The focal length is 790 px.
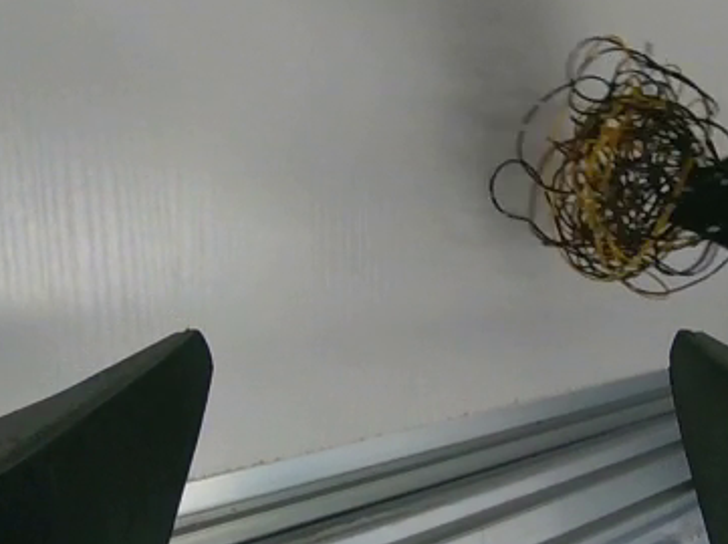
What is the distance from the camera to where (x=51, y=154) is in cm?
27.4

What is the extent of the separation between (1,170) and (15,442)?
0.197 meters

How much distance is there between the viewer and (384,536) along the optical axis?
372 millimetres

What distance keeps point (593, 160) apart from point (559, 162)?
0.066 meters

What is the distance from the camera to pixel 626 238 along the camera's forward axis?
377 millimetres

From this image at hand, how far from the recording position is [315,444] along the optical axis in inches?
13.63

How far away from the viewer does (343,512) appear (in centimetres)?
35.9

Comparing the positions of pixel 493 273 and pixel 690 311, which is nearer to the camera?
pixel 493 273

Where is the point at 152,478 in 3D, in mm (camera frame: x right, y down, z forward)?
(-33, 32, 123)

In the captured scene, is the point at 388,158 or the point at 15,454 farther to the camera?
the point at 388,158

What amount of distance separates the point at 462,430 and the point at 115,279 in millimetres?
194

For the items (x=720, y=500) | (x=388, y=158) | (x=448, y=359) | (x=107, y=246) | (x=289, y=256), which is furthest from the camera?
(x=448, y=359)

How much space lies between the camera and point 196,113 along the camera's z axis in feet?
1.002

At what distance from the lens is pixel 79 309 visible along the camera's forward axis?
28.3cm

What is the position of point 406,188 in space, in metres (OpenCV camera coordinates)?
(0.018, -0.039, 0.370)

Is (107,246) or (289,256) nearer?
(107,246)

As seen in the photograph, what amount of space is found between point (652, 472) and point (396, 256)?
0.264m

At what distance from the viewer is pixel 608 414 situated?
1.564 ft

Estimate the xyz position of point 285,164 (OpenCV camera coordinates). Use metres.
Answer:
(-0.035, -0.044, 0.330)

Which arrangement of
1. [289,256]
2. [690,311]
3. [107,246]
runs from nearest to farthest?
[107,246], [289,256], [690,311]

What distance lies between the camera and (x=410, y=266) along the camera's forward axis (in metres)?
0.373

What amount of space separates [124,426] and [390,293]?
0.846 feet

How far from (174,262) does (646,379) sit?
332mm
